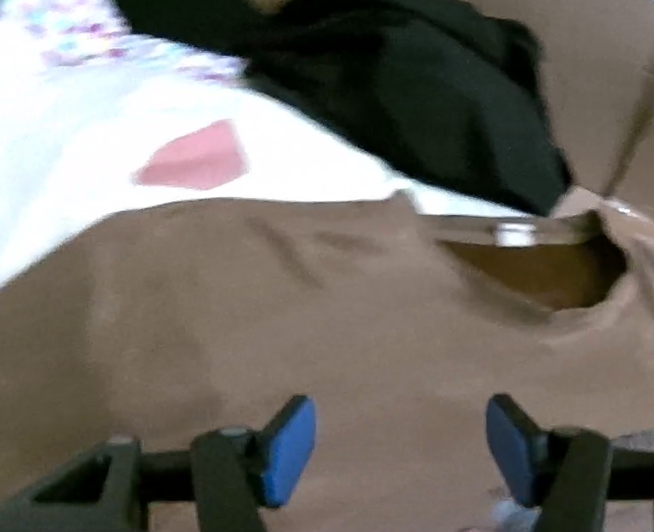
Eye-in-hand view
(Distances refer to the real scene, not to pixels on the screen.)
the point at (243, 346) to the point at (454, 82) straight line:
31.7 centimeters
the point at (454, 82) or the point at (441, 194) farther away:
The point at (454, 82)
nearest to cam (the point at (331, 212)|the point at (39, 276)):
The point at (39, 276)
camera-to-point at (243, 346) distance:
24.1 centimeters
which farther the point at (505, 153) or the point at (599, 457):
The point at (505, 153)
